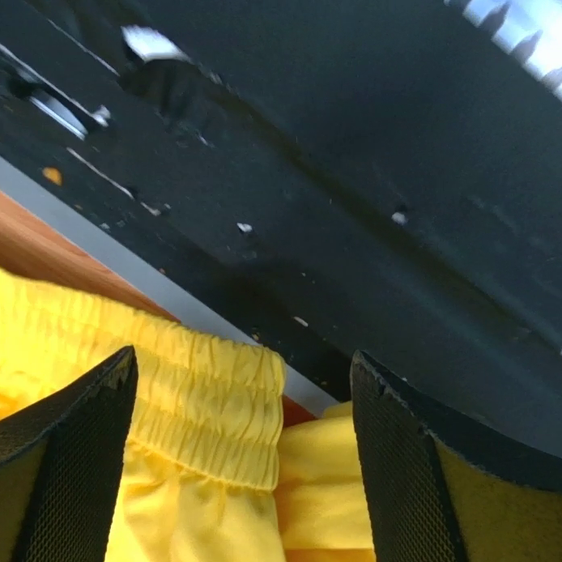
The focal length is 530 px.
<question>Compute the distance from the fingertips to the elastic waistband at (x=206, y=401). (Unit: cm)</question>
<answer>4.5</answer>
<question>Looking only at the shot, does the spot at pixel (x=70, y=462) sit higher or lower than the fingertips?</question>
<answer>lower</answer>
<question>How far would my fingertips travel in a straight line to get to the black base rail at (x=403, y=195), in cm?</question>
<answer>7.3</answer>
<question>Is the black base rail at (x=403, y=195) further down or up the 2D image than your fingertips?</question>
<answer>up</answer>
